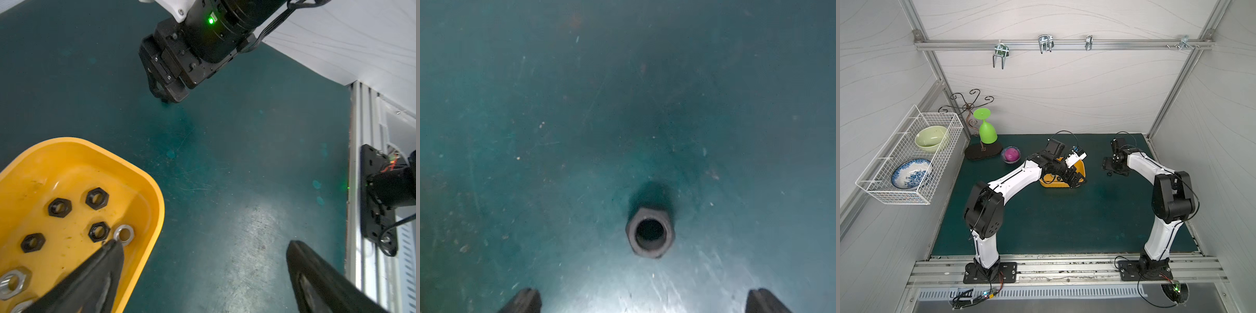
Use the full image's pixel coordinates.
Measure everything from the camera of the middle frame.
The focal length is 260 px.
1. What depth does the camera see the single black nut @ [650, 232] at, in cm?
14.5 centimetres
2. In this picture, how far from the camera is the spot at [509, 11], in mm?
150 millimetres
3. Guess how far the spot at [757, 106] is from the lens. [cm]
14.1 centimetres
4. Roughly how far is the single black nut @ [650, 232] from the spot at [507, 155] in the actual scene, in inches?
3.6 inches
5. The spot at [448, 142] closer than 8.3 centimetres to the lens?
no
